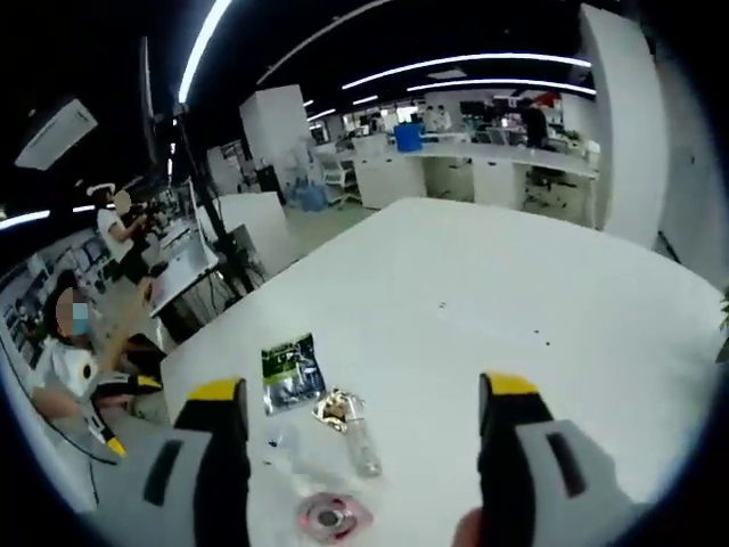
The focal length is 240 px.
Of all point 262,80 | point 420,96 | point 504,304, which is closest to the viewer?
point 504,304

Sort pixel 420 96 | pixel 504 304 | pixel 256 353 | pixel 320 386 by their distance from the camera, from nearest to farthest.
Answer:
pixel 320 386 → pixel 504 304 → pixel 256 353 → pixel 420 96

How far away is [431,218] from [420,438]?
2.346 ft

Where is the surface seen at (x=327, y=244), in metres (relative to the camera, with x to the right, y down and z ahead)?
(-0.120, -0.094, 0.810)

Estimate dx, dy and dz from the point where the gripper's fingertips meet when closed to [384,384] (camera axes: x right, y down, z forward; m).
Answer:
(0.023, 0.121, 0.215)

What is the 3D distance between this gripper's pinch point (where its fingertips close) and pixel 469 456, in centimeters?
23.5

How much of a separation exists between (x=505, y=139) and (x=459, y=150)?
98.8 centimetres

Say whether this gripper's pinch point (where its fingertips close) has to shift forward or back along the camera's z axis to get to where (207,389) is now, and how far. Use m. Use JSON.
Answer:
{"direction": "back", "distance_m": 0.046}

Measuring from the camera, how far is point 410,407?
0.299m

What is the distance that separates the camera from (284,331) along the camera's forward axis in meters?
0.494

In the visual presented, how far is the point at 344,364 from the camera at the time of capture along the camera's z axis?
393mm

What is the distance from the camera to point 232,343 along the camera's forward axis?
489 millimetres

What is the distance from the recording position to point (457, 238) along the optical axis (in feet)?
2.154

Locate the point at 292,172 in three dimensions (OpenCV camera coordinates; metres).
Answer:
(-1.310, -1.848, 4.055)

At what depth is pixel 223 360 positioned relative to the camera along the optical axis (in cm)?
44.5

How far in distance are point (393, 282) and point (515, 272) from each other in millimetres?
296

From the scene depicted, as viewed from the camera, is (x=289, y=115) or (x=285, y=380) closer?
(x=285, y=380)

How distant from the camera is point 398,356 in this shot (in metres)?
0.382

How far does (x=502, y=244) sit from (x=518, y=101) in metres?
4.307

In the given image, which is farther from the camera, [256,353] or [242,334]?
[242,334]

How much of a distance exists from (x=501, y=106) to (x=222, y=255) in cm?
476.6

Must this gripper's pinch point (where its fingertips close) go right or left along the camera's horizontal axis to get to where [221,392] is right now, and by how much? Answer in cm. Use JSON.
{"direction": "left", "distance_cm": 7.3}

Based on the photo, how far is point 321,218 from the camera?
3.264 meters

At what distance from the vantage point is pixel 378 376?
0.357m

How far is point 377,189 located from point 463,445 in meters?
2.856

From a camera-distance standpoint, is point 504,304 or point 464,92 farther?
point 464,92

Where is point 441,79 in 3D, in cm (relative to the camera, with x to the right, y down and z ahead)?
(163.1, -398.2, 353.9)
